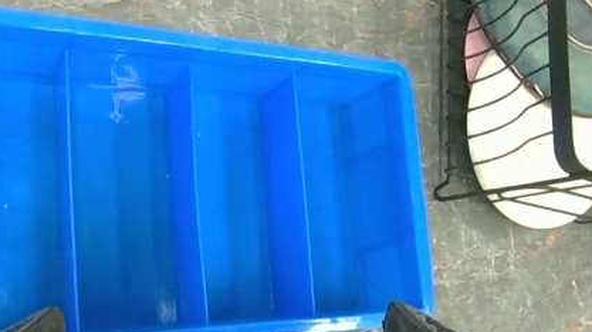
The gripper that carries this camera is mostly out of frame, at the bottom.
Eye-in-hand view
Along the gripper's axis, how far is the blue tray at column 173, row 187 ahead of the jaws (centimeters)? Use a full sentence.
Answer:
To be level with the blue tray at column 173, row 187, the gripper must still advance 22 cm.
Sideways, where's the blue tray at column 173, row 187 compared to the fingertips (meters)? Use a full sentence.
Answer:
Measured sideways from the fingers, the position of the blue tray at column 173, row 187 is 0.04 m left.
